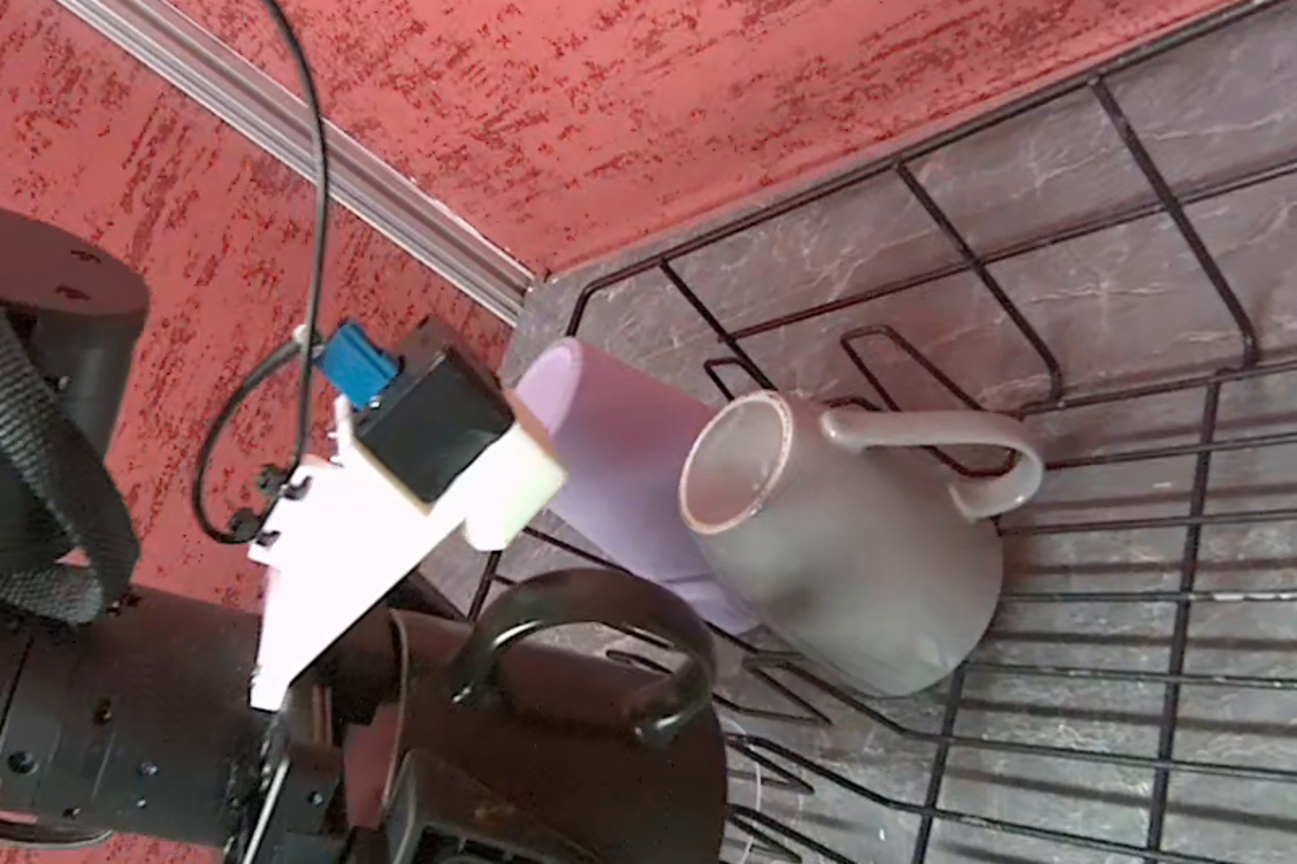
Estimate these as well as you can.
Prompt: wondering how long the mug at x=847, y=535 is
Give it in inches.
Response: close to 4.8 inches

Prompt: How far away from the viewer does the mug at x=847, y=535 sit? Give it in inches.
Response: 14.2 inches, roughly.

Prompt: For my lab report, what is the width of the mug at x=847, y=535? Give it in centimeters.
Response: 8.3 centimeters or so.

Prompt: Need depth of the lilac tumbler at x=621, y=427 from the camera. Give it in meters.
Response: It's roughly 0.432 meters from the lens.

